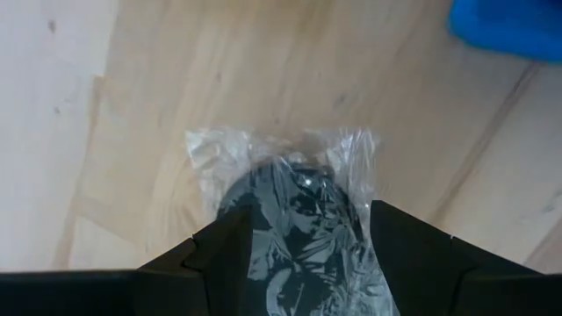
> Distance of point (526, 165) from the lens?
0.125 metres
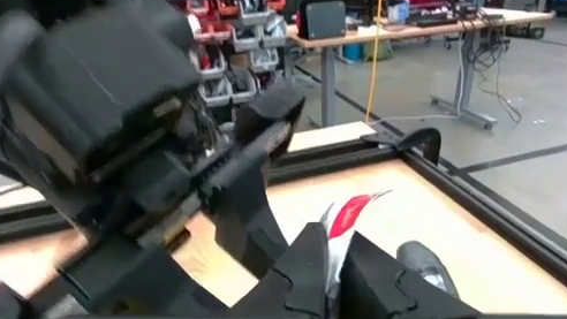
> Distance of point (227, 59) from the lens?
2.167 metres
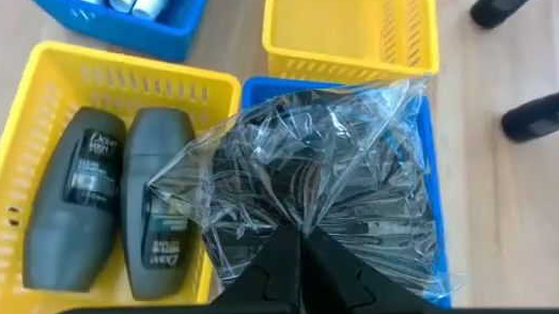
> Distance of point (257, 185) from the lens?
0.109 metres
